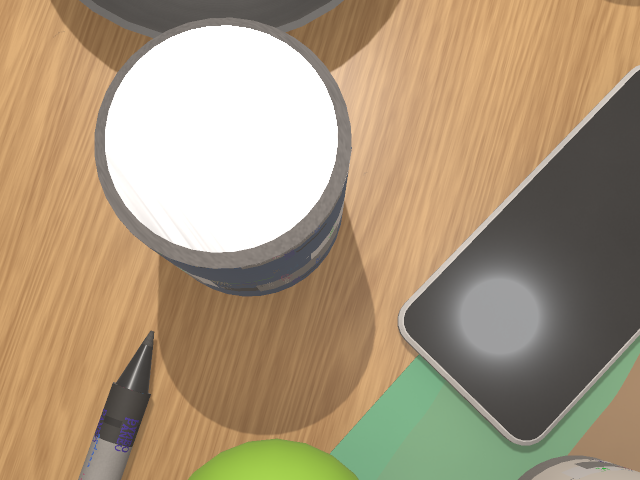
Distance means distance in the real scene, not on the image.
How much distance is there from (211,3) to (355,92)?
69mm

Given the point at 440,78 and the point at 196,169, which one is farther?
the point at 440,78

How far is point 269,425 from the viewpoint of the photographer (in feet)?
1.141

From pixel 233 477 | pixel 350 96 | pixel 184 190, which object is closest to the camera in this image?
pixel 184 190

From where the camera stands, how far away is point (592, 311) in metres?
0.344

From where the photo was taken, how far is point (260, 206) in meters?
0.248

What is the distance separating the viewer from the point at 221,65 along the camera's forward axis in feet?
0.833

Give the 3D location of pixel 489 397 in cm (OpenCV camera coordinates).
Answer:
(6.5, 6.0, 33.9)

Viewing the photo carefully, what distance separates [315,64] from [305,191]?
0.038 m

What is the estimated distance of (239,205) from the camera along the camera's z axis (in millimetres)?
248

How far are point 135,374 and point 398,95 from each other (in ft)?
0.504

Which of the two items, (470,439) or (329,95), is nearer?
(329,95)

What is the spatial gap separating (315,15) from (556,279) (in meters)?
0.138

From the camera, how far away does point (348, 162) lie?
25.4cm

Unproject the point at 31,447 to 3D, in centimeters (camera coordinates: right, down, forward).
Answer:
(-11.3, 8.1, 34.7)

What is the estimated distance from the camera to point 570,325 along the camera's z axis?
343 millimetres

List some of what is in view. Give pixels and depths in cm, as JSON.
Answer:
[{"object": "can", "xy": [227, 153], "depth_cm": 25.0}]

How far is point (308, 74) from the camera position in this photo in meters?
0.253
